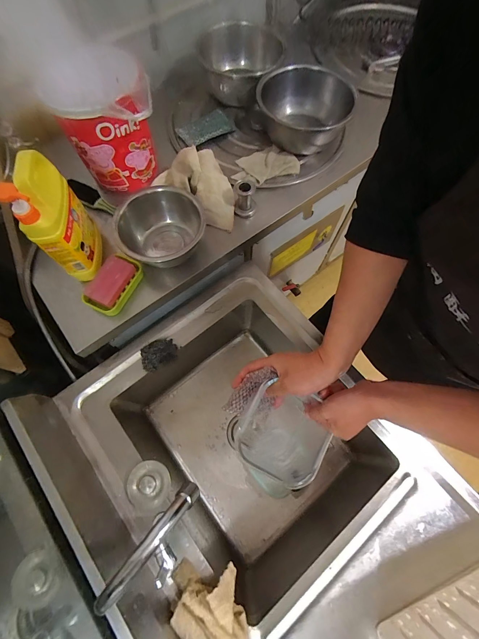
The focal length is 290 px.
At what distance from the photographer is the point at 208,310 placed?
71.3 centimetres

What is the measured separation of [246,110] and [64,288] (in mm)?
671

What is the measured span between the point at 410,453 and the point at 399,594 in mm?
243

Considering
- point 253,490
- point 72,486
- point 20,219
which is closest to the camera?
point 20,219

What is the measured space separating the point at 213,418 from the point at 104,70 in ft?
3.03

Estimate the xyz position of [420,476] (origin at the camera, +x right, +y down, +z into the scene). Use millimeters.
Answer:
(365, 317, 582)

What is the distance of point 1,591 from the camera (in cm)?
74.8

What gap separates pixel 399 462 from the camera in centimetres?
59.0

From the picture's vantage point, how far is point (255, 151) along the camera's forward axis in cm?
80.8

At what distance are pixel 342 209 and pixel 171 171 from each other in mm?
575

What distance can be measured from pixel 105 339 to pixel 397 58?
1.16m

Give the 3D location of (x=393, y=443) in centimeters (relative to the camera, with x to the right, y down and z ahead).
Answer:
(32.5, 26.1, 60.9)

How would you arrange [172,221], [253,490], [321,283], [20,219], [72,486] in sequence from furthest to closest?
[321,283], [253,490], [172,221], [72,486], [20,219]

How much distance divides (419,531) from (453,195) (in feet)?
2.02

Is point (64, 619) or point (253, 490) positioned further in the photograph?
point (253, 490)

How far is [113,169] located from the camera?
669 mm

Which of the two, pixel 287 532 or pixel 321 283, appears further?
pixel 321 283

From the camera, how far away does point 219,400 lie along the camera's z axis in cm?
87.5

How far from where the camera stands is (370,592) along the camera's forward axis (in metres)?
0.53

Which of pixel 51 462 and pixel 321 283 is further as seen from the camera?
pixel 321 283

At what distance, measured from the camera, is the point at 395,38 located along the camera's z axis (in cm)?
88.6

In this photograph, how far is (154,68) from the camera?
81.1cm

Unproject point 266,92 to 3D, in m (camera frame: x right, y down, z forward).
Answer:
(0.069, -0.592, 0.752)
